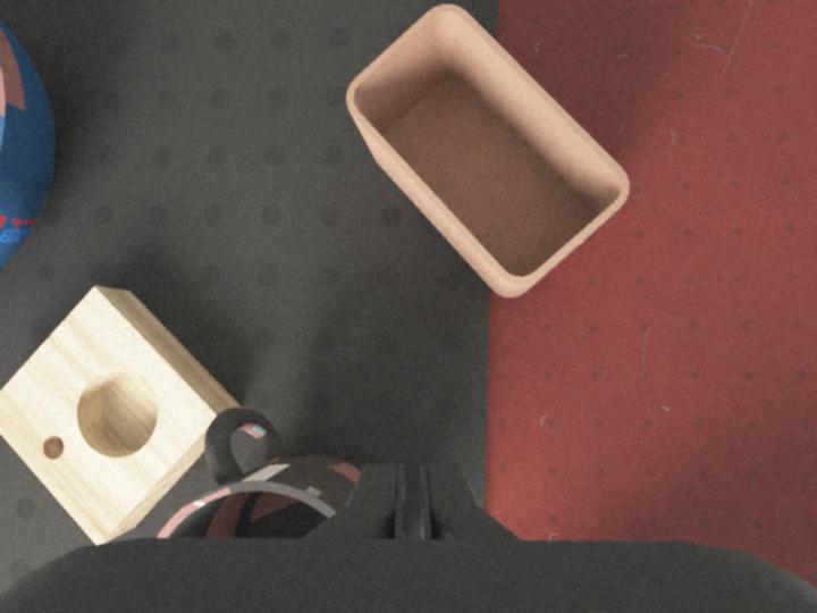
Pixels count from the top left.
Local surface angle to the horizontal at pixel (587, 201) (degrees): 89°
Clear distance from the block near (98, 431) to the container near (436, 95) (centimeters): 13.9 centimetres
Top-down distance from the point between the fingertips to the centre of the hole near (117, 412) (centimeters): 15.8 centimetres
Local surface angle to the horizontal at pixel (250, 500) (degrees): 79°
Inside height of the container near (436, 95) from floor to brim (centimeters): 5.5 centimetres
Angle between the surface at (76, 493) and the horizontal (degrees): 0°
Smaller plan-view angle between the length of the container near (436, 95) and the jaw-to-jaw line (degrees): 49°
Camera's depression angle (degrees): 82°
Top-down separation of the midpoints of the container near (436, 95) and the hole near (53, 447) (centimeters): 24.9 centimetres
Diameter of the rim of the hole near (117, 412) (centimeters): 4.4 centimetres
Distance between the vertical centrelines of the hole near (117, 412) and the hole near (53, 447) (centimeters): 3.8 centimetres
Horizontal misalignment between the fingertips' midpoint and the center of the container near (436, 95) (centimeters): 11.8 centimetres
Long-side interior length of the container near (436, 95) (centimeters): 10.8 centimetres
